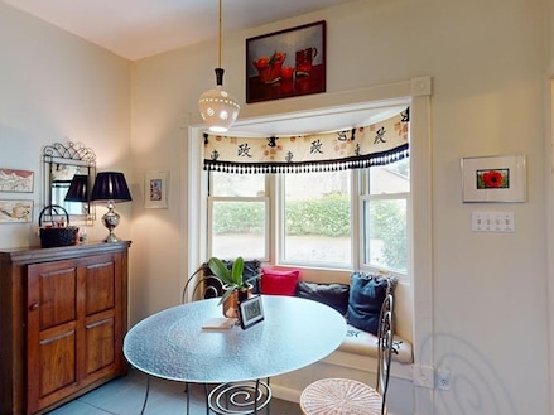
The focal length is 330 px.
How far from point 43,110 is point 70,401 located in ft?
6.79

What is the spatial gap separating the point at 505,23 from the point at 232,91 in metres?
1.84

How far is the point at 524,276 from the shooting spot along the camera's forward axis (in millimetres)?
1656

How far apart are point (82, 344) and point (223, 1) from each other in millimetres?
2537

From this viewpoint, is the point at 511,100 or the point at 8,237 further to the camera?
the point at 8,237

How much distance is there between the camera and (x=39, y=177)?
254 cm

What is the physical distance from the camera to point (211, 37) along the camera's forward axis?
2.68 meters

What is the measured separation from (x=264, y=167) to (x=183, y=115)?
83 centimetres

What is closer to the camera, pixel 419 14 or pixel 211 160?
pixel 419 14

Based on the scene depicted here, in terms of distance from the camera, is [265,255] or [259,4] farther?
[265,255]

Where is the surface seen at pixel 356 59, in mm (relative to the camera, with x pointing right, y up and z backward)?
(532, 976, -2125)

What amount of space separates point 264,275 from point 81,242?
1424 mm

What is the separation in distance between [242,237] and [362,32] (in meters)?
2.02

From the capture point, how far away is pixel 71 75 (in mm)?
2737

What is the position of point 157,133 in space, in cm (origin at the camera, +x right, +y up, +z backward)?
(-103, 65, -300)

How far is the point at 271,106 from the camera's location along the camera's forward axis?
8.00 ft

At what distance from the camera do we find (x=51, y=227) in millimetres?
2386

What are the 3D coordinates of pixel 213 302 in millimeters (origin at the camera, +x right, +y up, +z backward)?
(-377, -582, -2098)

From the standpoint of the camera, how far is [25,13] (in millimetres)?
2466

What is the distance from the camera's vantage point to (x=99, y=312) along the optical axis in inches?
102

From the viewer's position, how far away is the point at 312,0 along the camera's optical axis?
7.11ft

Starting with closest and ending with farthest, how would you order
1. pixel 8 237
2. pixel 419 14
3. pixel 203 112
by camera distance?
pixel 203 112 < pixel 419 14 < pixel 8 237

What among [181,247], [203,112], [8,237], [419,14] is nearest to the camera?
[203,112]
